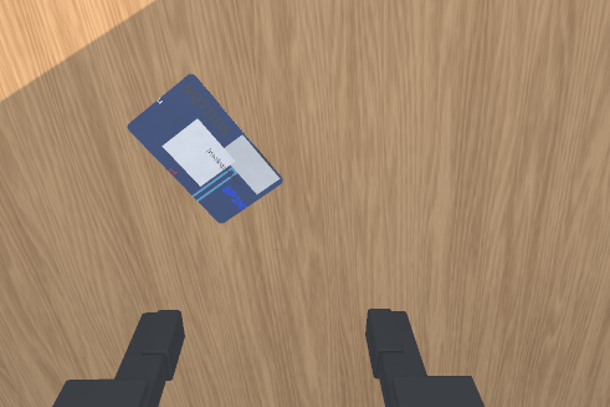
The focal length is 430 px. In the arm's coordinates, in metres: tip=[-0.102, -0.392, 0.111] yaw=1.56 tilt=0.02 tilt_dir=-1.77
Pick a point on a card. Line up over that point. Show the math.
Card: pixel (205, 149)
Going straight down, the gripper lands at: (286, 169)
Offset right in the image ≈ -0.049 m
Offset up in the image ≈ 0.013 m
Image right, in the arm's axes = (cos(yaw), sin(yaw)) = (cos(1.56), sin(1.56)) = (0.011, 1.000)
Image up, in the arm's axes = (-sin(yaw), cos(yaw)) = (-1.000, 0.011)
Move = offset right * image right + offset up * image up = -0.049 * (0.011, 1.000) + 0.013 * (-1.000, 0.011) = (-0.014, -0.049) m
New position = tip + move = (-0.102, -0.392) + (-0.014, -0.049) = (-0.116, -0.441) m
Length of the move = sqrt((-0.014)^2 + (-0.049)^2) = 0.051 m
Already lined up (within 0.02 m)? 0.051 >= 0.02, so no
